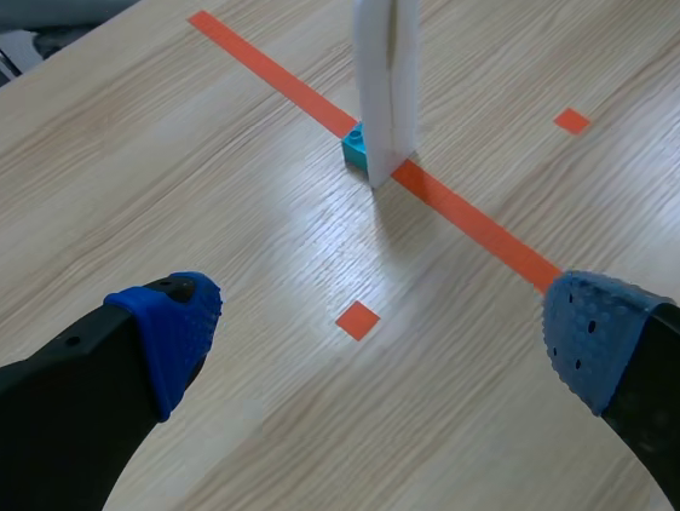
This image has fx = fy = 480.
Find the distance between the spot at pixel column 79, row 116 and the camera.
About 404 millimetres.
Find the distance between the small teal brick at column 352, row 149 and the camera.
About 333 millimetres.
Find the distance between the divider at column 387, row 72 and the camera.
About 268 millimetres.
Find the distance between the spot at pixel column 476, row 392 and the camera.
About 263 millimetres.
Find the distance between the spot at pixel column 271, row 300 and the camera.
About 304 millimetres.
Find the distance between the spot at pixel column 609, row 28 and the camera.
About 382 millimetres.
